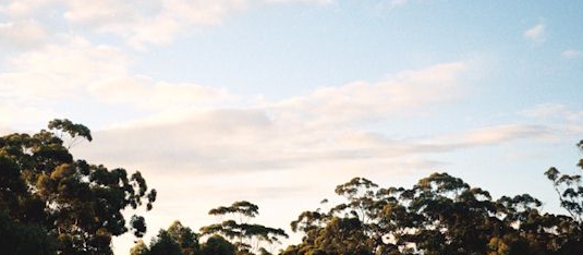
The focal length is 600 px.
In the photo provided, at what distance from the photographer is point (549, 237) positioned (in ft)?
175

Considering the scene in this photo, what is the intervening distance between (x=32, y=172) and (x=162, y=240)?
30.7 feet

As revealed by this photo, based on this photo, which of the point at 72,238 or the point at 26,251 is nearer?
the point at 26,251

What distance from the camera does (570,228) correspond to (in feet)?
176

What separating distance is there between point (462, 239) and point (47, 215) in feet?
125

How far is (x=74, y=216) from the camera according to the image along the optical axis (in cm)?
3591

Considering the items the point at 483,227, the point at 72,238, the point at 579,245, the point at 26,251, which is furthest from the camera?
the point at 483,227

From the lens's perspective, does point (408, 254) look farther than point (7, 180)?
Yes

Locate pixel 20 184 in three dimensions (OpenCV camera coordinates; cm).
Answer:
(-1589, 334, 3421)

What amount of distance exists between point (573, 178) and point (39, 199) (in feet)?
154

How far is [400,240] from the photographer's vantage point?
5947cm

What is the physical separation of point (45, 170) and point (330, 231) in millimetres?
31121

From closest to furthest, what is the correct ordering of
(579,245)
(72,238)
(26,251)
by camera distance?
(26,251), (72,238), (579,245)

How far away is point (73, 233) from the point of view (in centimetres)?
3642

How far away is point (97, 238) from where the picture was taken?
36458mm

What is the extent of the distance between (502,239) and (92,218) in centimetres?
3256

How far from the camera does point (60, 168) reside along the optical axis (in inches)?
1403

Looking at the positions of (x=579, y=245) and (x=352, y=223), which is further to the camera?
(x=352, y=223)

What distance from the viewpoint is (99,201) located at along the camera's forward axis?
121 feet

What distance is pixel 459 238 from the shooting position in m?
57.8

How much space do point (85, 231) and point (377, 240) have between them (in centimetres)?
3234

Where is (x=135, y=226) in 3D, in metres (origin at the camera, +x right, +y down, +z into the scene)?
(-10.46, 6.62, 39.68)

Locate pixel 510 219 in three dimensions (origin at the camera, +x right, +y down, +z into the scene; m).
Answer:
(21.22, 8.98, 60.17)
